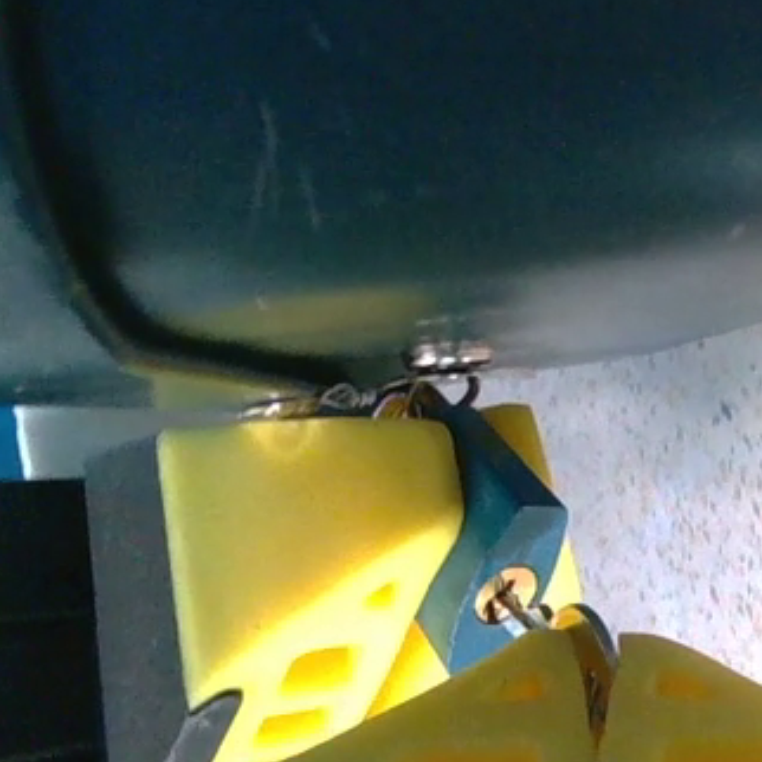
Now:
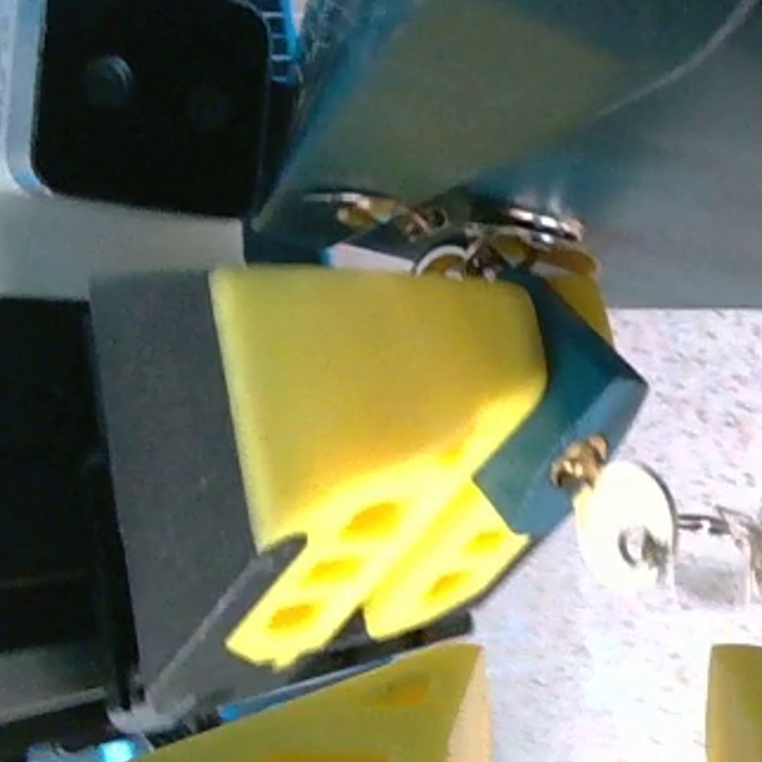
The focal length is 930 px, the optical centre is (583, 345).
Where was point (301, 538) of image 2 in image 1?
moved
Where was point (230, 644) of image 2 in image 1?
moved
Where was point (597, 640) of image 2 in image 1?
out of view
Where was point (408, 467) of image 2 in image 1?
moved
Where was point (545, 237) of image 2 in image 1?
moved
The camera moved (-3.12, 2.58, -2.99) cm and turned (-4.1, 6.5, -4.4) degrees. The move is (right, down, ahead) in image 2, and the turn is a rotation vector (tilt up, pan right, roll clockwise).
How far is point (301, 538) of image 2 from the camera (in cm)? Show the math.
Same point in image 1: it moved, so can't triangulate
Depth: about 10.5 cm
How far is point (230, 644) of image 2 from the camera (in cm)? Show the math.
Same point in image 1: it moved, so can't triangulate
Depth: about 11.7 cm
